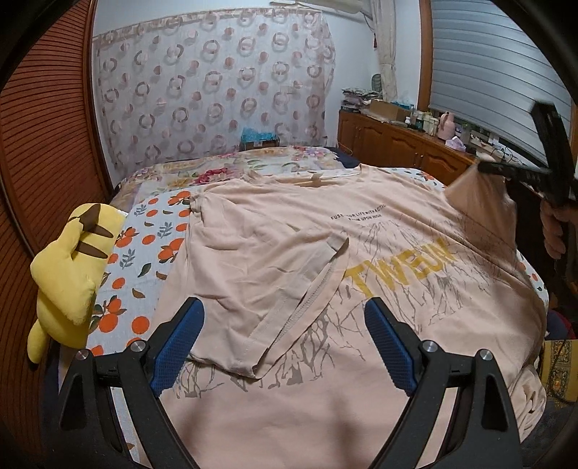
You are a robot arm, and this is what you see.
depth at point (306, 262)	8.9 inches
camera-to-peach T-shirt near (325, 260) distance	9.1 inches
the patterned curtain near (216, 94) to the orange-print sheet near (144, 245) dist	75.8 inches
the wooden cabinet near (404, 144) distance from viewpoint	55.1 inches
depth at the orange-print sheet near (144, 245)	10.1 inches
